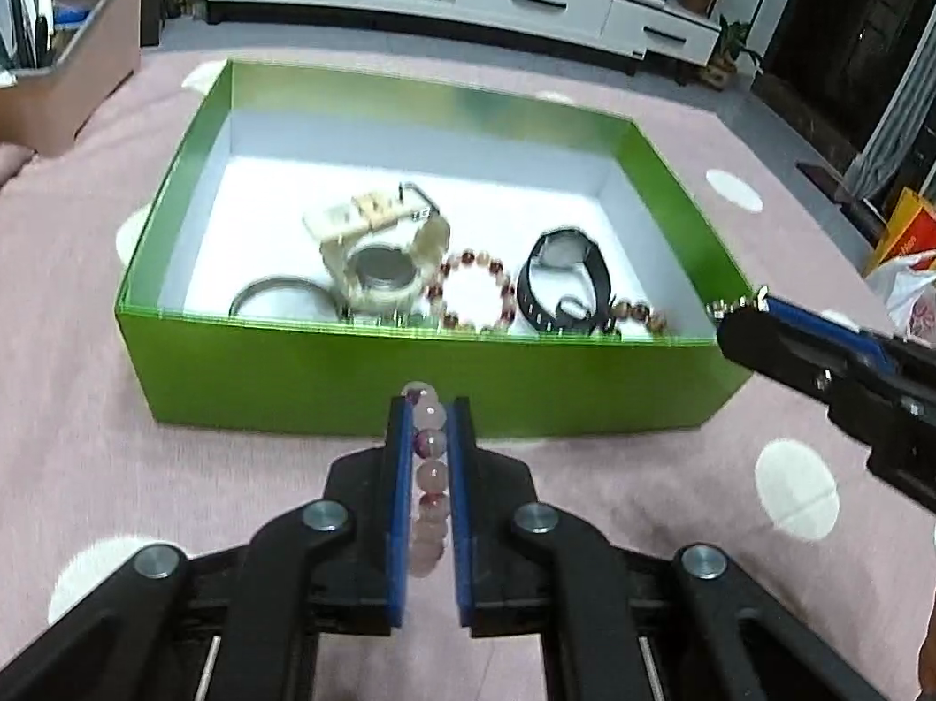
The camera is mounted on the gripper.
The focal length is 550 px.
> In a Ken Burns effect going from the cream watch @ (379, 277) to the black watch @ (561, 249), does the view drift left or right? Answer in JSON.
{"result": "right"}
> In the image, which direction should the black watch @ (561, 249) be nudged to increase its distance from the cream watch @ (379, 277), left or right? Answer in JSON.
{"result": "right"}
